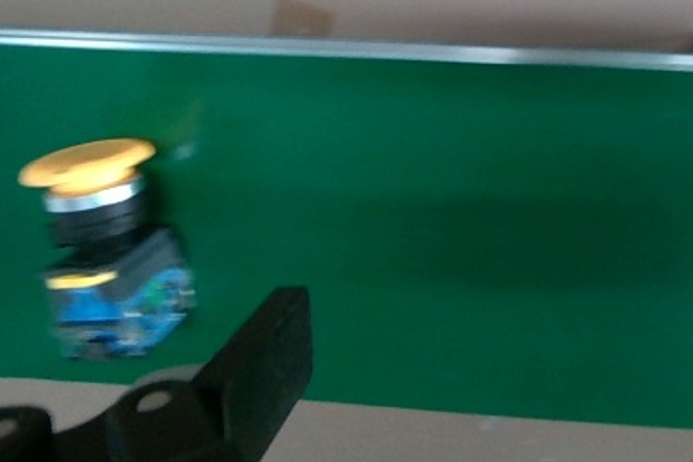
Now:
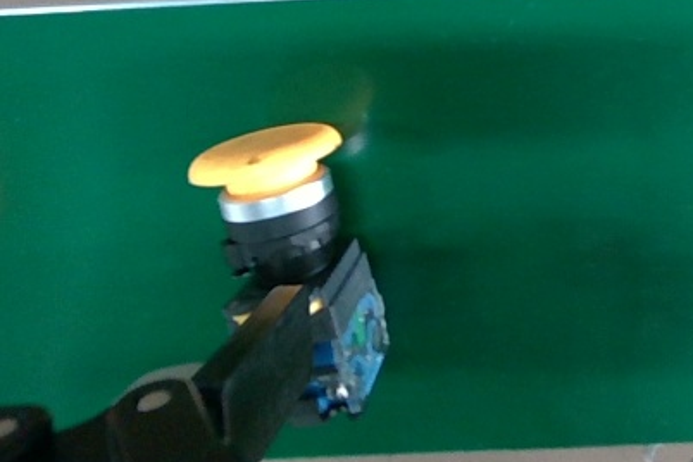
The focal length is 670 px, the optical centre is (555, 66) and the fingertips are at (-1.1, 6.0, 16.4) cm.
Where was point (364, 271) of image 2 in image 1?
[170, 251]
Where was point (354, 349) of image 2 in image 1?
[144, 309]
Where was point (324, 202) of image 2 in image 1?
[131, 200]
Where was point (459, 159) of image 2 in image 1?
[279, 176]
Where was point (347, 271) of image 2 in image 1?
[147, 251]
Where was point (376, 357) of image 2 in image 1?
[174, 316]
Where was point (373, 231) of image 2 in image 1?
[186, 221]
